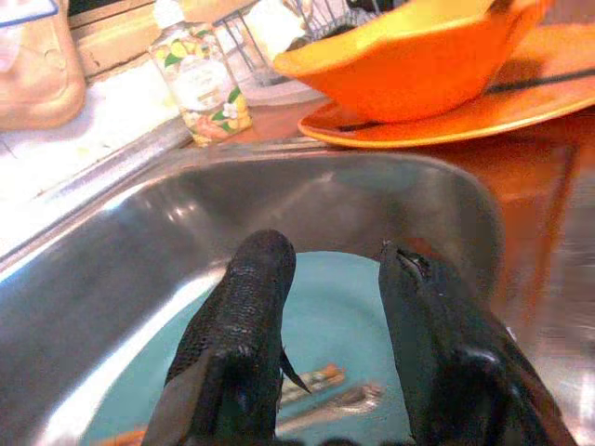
Need to know the nearer one: point (423,142) or the teal plate @ (339,311). point (423,142)
Find the distance between point (67,322) and the camera. Report lengths in millimeters. Leave out the unit. 355
what is distance of point (263,261) to the camera
Report lengths in millimeters. Leave out the unit. 83
Measure how far point (387,105) and the teal plate @ (339,311) are from each other. Report lengths in millimeters. Leave out the unit. 139
Please estimate how far point (266,93) lies from point (67,322). Report lengths in millimeters. Leave out the unit. 351
Point (111,432): how much farther than point (491,29)? Report lengths in millimeters. Leave out the unit. 58
